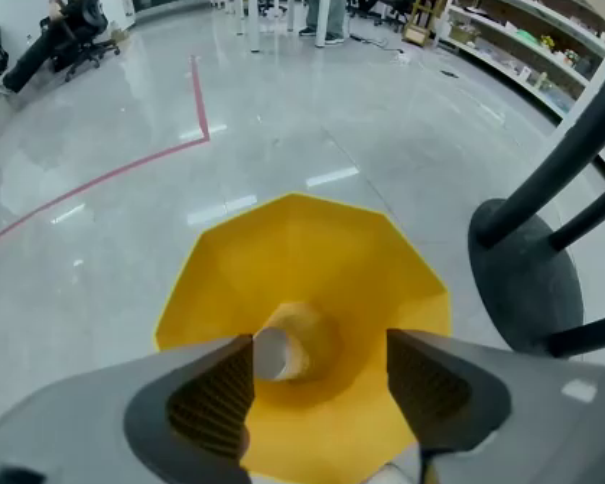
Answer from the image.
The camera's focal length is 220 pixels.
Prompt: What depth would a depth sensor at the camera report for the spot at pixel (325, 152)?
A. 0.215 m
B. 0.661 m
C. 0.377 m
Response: B

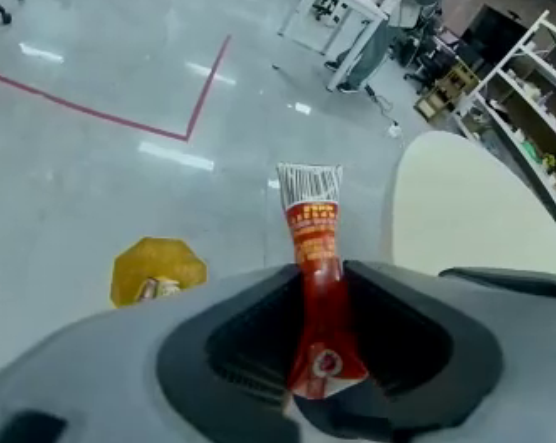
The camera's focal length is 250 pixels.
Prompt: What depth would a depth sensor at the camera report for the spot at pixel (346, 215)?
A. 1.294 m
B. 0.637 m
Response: A

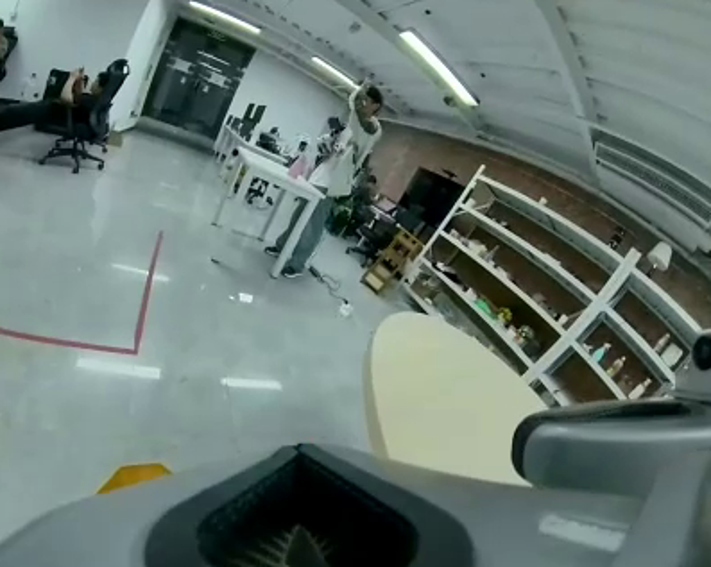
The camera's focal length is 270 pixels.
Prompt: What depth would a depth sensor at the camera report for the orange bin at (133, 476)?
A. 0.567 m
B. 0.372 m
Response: B

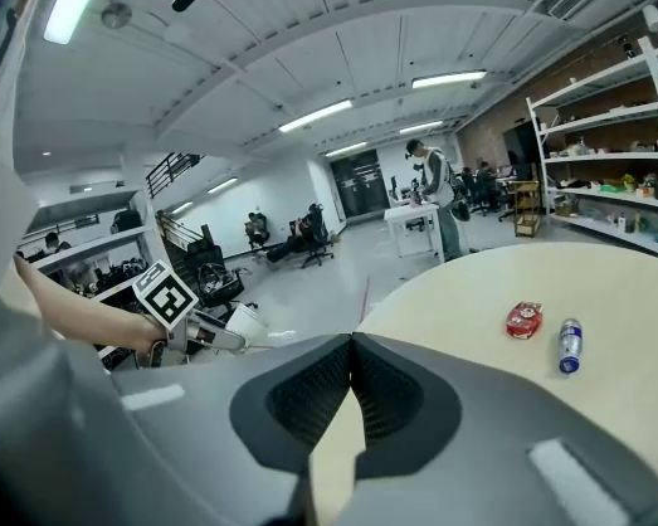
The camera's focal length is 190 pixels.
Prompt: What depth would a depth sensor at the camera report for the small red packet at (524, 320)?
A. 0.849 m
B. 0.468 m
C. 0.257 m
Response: C

